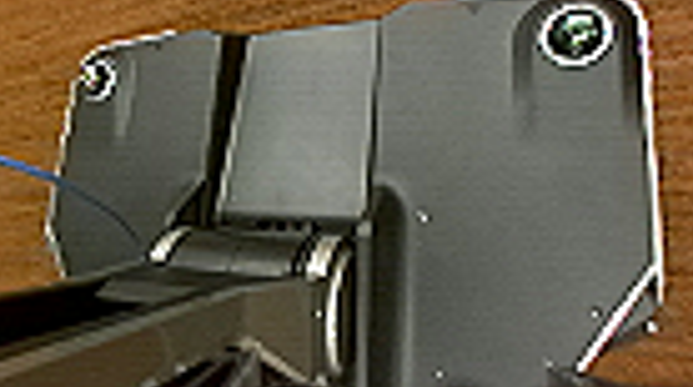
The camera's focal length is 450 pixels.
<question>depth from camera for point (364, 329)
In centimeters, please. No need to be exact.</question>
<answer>38 cm</answer>
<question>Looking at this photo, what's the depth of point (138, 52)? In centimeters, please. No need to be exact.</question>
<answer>56 cm</answer>
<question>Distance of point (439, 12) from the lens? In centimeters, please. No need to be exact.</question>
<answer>43 cm</answer>
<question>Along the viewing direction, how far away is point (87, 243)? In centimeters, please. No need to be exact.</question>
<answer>55 cm</answer>
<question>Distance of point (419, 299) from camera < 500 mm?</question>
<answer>yes</answer>
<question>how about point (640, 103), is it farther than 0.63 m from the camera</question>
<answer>no</answer>
